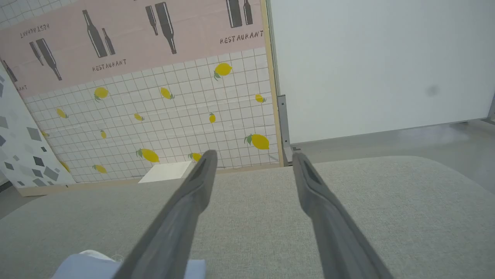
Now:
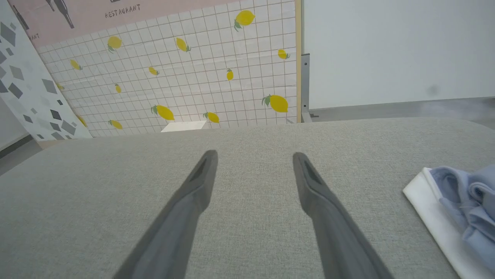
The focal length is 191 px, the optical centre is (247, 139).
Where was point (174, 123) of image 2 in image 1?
[159, 164]
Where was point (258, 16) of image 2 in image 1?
[234, 67]
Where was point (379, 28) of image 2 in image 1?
[344, 70]
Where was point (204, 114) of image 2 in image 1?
[189, 155]
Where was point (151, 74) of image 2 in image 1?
[137, 120]
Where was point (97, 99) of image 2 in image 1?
[82, 144]
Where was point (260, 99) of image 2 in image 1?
[242, 138]
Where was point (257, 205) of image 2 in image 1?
[226, 268]
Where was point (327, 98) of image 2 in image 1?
[306, 133]
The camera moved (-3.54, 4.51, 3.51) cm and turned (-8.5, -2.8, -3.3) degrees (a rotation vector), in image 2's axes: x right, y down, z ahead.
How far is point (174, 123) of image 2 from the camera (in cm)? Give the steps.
In image 1: (159, 164)
Lens distortion: small
Without the rotation = (159, 164) rotated by (8.5, 2.8, 3.3) degrees = (170, 131)
Disparity in y = 131 - 123 = 8 px, too small to triangulate
Depth ≈ 103.1 cm
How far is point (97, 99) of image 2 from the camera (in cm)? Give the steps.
In image 1: (82, 144)
Lens distortion: too large to triangulate
Depth ≈ 101.9 cm
